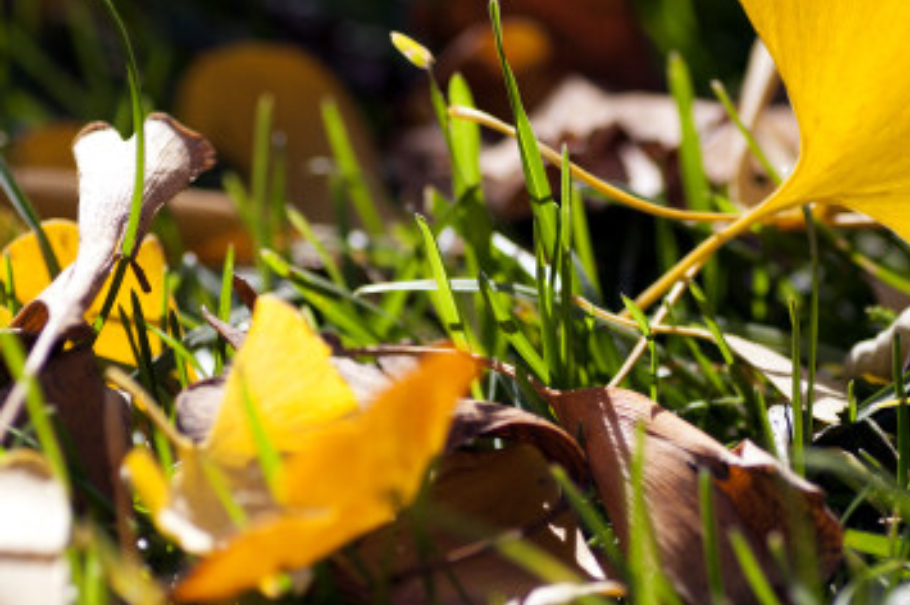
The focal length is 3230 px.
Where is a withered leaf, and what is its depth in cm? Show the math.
Position in the image: (698, 498)
Edge pixels: (552, 398), (826, 575)
Size in pixels = sqrt((826 - 552)^2 + (575 - 398)^2) = 326 px
Physical size ≈ 3.3 cm
Depth = focal length * physical size / size in pixels = 3230 * 3.3 / 326 = 32.7 cm
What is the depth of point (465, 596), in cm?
31.4
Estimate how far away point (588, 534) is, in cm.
32.6
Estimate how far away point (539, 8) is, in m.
0.42
